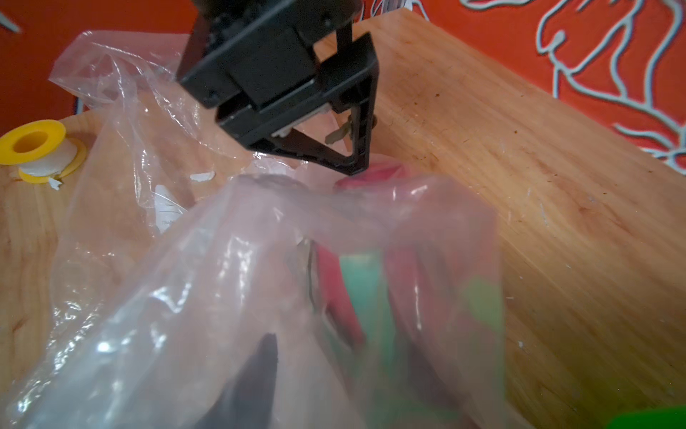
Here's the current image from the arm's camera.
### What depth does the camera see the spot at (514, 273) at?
0.217 meters

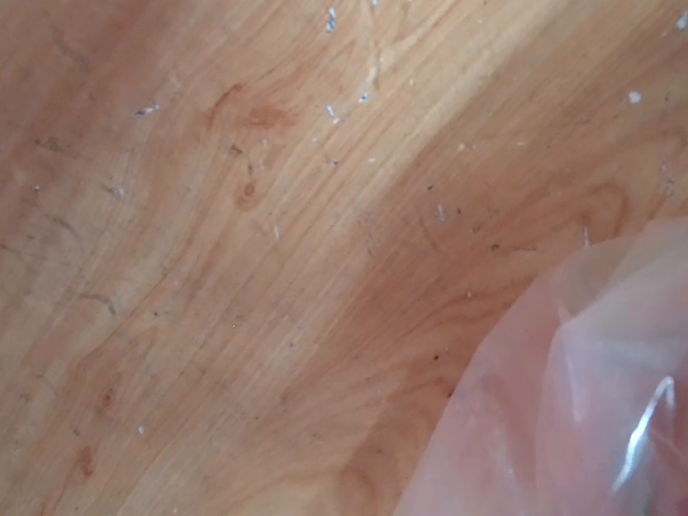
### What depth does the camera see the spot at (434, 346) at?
0.143 meters

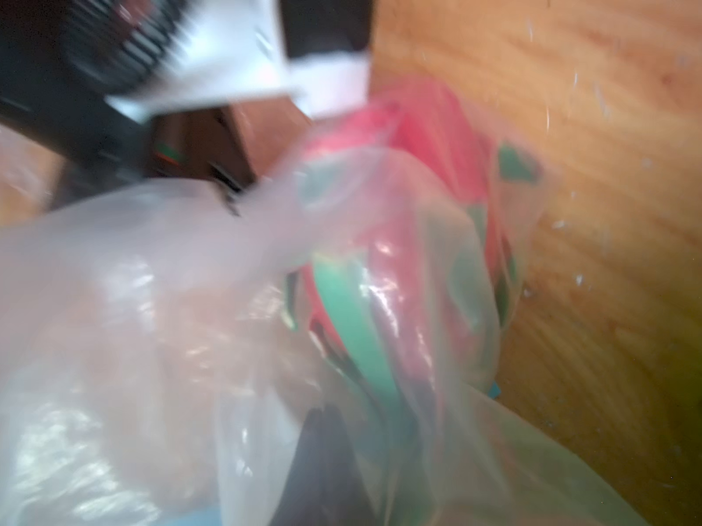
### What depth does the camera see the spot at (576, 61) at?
0.244 meters

